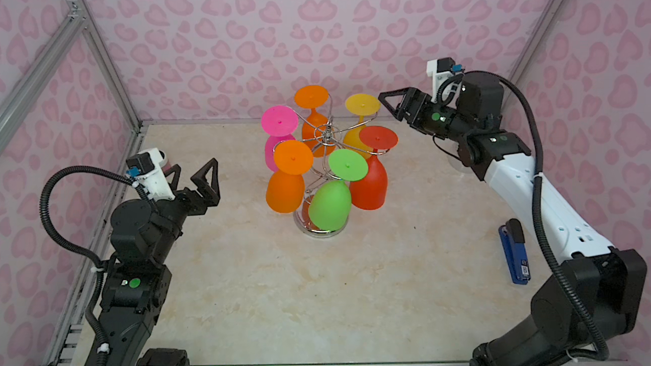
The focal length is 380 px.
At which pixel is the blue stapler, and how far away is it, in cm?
(510, 233), 92.6 cm
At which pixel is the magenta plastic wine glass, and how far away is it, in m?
(279, 122), 0.767 m
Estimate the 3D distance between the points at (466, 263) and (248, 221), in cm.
55.6
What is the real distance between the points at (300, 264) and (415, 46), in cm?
67.3
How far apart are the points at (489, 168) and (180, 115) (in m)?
0.962
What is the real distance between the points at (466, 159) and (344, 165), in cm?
20.5
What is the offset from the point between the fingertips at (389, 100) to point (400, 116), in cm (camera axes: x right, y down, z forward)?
0.0, 4.1, -8.6
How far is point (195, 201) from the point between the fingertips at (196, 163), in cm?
10.4
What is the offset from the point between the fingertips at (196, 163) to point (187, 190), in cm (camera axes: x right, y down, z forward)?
1.1, 4.2, -9.8
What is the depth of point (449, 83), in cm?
68.6
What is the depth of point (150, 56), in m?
1.071
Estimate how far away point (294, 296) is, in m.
0.871
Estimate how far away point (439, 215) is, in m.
1.004
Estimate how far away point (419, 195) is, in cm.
105.2
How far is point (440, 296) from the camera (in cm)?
87.1
